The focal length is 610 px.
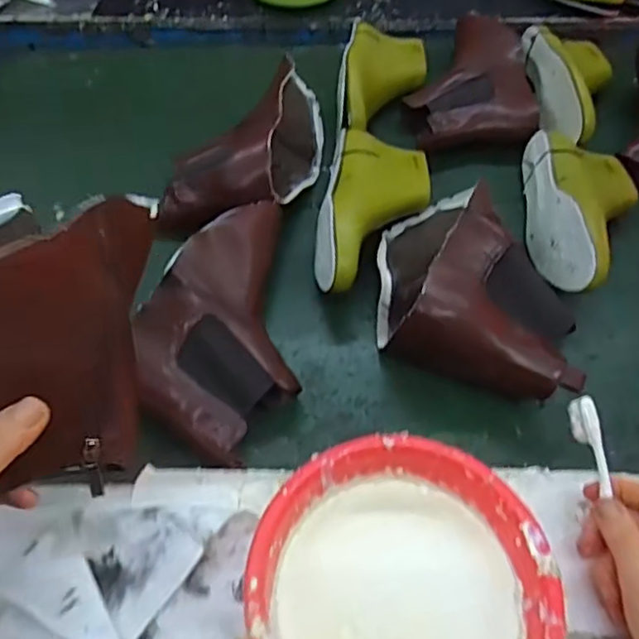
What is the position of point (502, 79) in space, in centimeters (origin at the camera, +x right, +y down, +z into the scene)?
(24.1, -31.7, 81.1)

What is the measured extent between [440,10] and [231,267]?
69.1 centimetres

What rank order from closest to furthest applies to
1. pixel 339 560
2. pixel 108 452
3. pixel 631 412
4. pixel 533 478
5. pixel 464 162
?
1. pixel 108 452
2. pixel 339 560
3. pixel 533 478
4. pixel 631 412
5. pixel 464 162

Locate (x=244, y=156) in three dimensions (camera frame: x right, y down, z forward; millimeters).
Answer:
(-80, -174, 659)

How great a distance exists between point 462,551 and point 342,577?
86 mm

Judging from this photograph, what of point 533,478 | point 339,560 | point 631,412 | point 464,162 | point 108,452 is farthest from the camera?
point 464,162

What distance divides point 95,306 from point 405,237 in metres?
0.416

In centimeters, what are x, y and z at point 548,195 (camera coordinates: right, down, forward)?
(24.7, -13.4, 66.4)

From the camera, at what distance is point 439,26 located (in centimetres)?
97.7

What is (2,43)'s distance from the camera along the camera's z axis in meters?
0.973

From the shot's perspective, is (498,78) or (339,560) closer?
(339,560)

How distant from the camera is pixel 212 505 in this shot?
1.533 feet

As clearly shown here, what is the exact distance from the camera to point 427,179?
0.716 metres

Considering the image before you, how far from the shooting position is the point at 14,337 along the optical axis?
320 mm

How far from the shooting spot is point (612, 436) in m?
0.565

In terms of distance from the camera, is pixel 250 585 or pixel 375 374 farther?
pixel 375 374

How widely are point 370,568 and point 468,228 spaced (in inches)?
12.44

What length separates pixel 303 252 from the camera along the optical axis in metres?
0.695

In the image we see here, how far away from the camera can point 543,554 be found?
39.3cm

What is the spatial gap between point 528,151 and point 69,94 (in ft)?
2.169

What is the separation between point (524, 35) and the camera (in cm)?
89.5

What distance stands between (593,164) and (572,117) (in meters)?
0.092

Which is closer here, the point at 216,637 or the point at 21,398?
the point at 21,398
